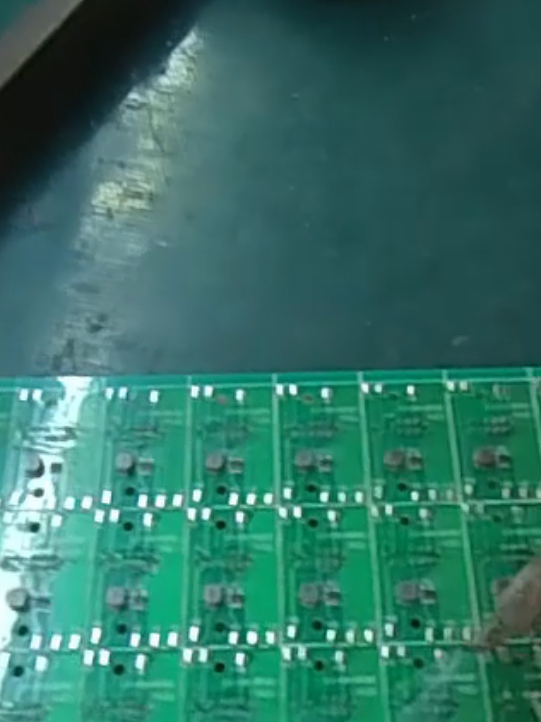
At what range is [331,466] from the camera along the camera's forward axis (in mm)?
231

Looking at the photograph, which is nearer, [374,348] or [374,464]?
[374,464]

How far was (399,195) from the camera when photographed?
0.958 ft

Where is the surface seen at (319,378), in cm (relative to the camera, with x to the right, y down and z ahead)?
(1.2, 0.4, 24.0)

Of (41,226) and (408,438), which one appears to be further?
(41,226)

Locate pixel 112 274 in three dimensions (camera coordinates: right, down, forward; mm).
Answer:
(-46, -25, 277)

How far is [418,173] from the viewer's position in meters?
0.30

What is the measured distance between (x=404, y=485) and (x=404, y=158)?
116 millimetres

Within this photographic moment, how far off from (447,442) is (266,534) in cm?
4.9

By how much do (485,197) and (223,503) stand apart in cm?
13.2

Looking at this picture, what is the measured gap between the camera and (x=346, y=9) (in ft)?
1.06

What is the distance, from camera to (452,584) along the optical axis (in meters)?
0.22

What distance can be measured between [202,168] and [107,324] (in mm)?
61

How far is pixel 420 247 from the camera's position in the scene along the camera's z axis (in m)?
0.28

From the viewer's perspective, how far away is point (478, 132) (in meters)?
0.30

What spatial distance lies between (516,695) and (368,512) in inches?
1.89

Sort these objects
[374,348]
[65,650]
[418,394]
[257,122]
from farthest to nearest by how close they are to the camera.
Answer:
[257,122]
[374,348]
[418,394]
[65,650]

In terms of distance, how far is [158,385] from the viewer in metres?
0.24

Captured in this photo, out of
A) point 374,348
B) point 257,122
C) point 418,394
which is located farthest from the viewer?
point 257,122

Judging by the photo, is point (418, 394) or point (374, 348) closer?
point (418, 394)

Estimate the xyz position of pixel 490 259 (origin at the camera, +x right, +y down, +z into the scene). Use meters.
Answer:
(0.066, -0.031, 0.285)

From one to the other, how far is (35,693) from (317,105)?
0.19 m

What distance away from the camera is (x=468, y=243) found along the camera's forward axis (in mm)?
287
